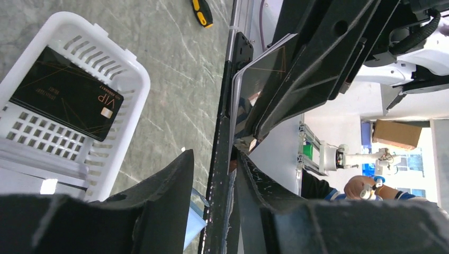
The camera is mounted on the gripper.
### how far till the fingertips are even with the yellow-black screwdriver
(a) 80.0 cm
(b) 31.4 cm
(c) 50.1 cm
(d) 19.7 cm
(b)

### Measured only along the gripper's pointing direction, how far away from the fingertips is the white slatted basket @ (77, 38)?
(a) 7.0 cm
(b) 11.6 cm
(b)

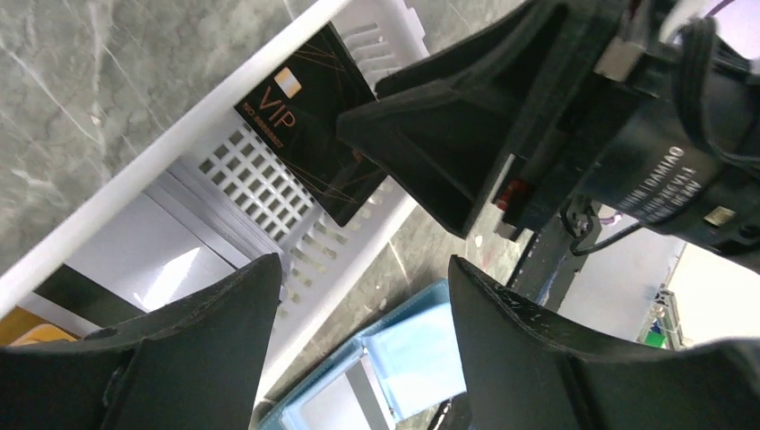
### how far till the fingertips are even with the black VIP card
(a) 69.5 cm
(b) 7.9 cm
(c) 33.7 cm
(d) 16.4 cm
(b)

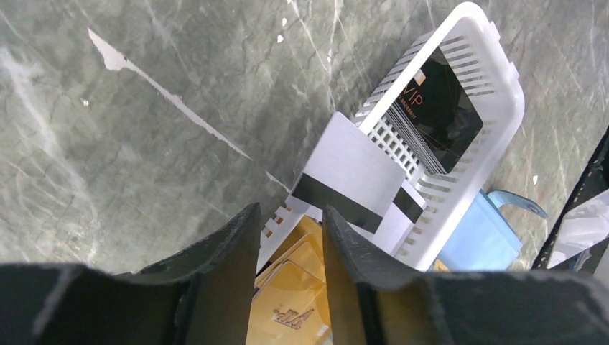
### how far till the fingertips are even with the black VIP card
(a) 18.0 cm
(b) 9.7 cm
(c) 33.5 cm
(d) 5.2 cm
(b)

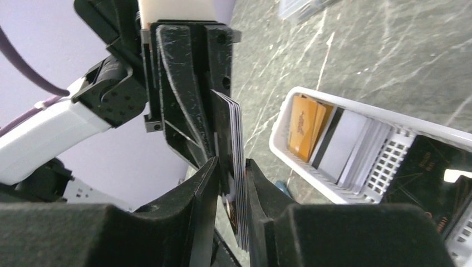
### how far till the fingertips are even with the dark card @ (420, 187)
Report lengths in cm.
1.9 cm

